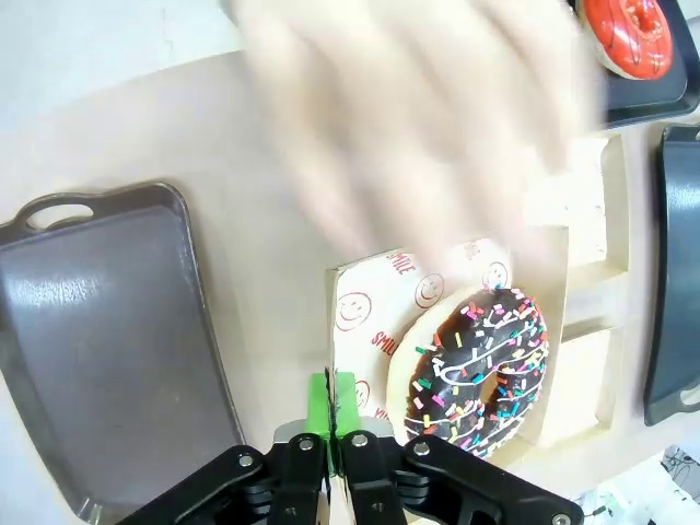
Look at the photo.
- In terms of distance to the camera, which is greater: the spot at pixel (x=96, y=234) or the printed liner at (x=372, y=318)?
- the spot at pixel (x=96, y=234)
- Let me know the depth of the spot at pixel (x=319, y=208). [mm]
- 335 millimetres
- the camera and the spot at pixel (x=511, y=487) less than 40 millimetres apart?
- no
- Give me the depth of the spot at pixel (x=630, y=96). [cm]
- 32.8 centimetres
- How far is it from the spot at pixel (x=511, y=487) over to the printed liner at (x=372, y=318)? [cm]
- 9.3 centimetres
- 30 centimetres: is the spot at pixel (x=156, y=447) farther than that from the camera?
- yes
